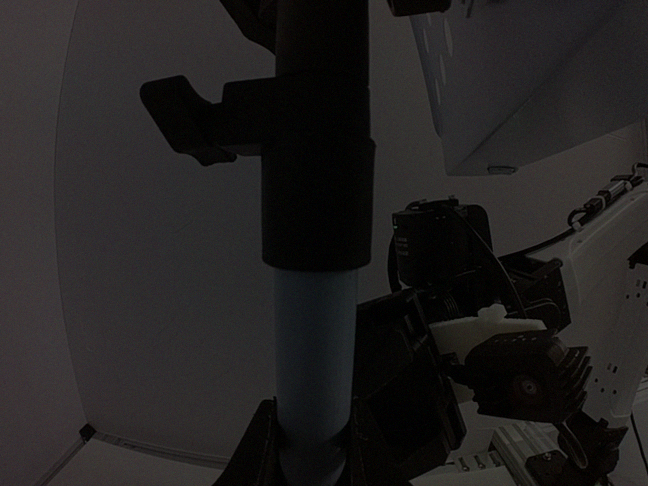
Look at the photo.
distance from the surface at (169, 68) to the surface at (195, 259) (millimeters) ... 281
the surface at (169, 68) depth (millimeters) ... 428
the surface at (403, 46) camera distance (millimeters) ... 422
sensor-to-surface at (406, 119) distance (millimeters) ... 434
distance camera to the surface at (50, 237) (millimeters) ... 442
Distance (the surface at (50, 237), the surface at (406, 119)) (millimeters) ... 572
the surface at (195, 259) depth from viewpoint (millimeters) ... 456
